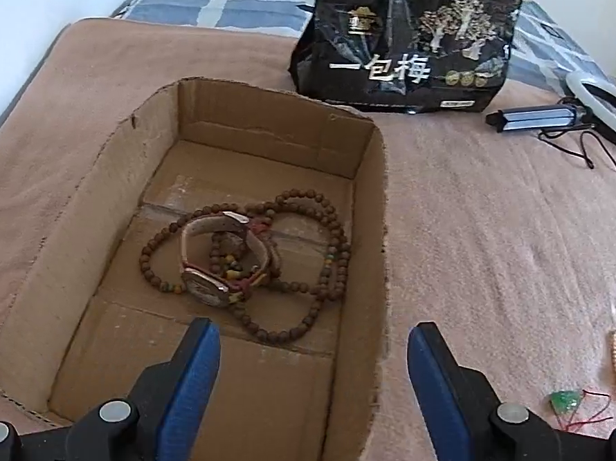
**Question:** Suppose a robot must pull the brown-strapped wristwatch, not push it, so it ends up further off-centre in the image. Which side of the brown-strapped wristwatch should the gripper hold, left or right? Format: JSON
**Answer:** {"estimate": "left"}

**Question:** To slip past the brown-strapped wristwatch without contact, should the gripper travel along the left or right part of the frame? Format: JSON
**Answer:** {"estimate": "right"}

